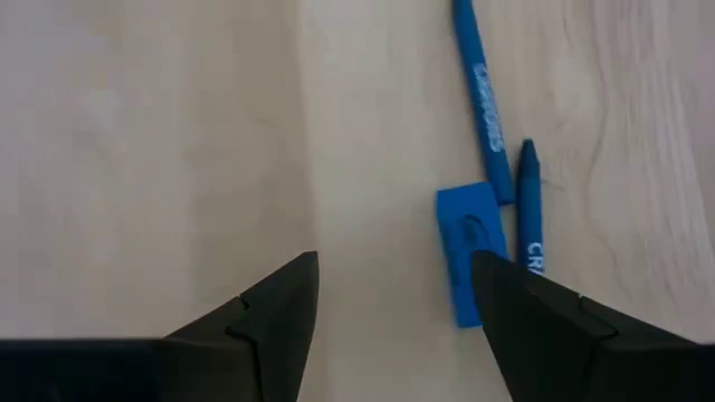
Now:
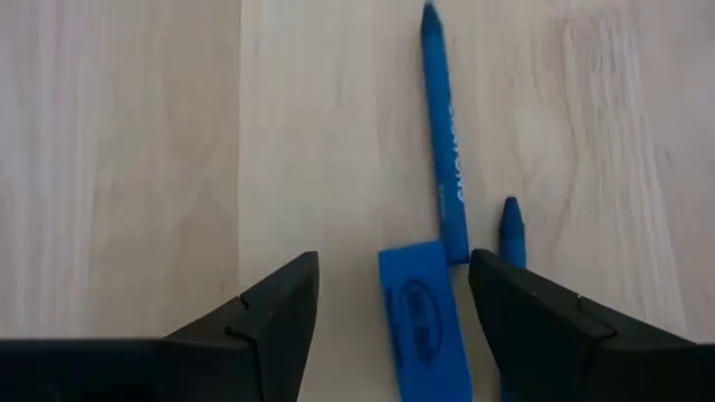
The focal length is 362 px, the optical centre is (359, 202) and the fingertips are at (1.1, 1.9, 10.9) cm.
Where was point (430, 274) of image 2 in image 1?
[481, 210]
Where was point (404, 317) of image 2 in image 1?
[460, 244]
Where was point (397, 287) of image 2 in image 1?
[452, 220]
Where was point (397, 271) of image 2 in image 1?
[452, 208]
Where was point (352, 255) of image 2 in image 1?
[410, 198]
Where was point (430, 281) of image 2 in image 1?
[482, 217]
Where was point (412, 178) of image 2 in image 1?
[457, 129]
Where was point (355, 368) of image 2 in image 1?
[417, 293]
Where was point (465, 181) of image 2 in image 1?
[504, 128]
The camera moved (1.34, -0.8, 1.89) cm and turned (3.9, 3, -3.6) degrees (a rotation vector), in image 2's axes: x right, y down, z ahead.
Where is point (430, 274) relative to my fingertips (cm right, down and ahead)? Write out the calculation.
Same point in image 1: (481, 210)
Lens distortion: small
With the camera's turn undone = (481, 210) rotated by (-3.9, -3, 3.6) degrees = (459, 241)
Shift in y = 241 - 274 = -33 px
Pixels from centre = 241 - 202 = 39 px
Depth = (focal length × move down - pixels from centre × move ahead) / shift = (362 × (-0.8) - 39 × 1.89) / (-33) = (-289.6 - 73.71) / (-33) = -363.31 / (-33) = 11.0 cm
Right of the camera = (x - centre x) × depth / focal length = (430 - 359) × 11.0 / 362 = 2.2 cm
Down from the camera = (y - centre y) × depth / focal length = (274 - 202) × 11.0 / 362 = 2.2 cm
From the fingertips = (right, down, depth) - fingertips = (2.2, 2.2, 11.0) - (1.1, 1.9, 10.9) = (1.1, 0.3, 0.1) cm
Would the fingertips close on that exact spot? yes
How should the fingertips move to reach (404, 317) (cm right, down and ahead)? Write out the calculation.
Same point in image 1: (460, 244)
Lens distortion: small
With the camera's turn undone = (460, 244) rotated by (-3.9, -3, 3.6) degrees = (437, 274)
Shift in y = 274 - 317 = -43 px
Pixels from centre = 274 - 202 = 72 px
Depth = (focal length × move down - pixels from centre × move ahead) / shift = (362 × (-0.8) - 72 × 1.89) / (-43) = (-289.6 - 136.08) / (-43) = -425.68 / (-43) = 9.9 cm
Right of the camera = (x - centre x) × depth / focal length = (404 - 359) × 9.9 / 362 = 1.2 cm
Down from the camera = (y - centre y) × depth / focal length = (317 - 202) × 9.9 / 362 = 3.1 cm
From the fingertips = (right, down, depth) - fingertips = (1.2, 3.1, 9.9) - (1.1, 1.9, 10.9) = (0.1, 1.2, -1.0) cm
Would the fingertips close on that exact spot? yes
